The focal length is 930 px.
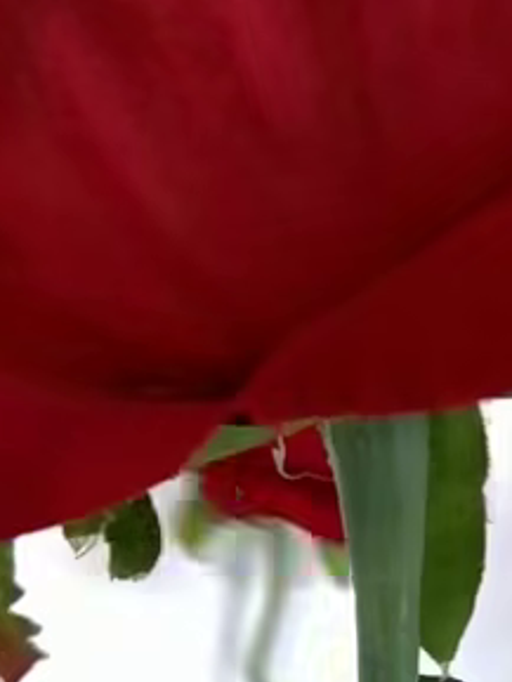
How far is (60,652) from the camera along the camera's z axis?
0.245m

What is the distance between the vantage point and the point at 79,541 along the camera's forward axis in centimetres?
24.6

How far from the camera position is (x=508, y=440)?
27.6 centimetres

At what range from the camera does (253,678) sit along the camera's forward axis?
256 millimetres

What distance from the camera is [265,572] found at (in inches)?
10.15

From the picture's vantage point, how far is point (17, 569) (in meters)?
0.243

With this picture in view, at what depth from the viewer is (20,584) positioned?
243 mm

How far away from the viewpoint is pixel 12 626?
243 mm

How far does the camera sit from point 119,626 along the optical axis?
9.80 inches
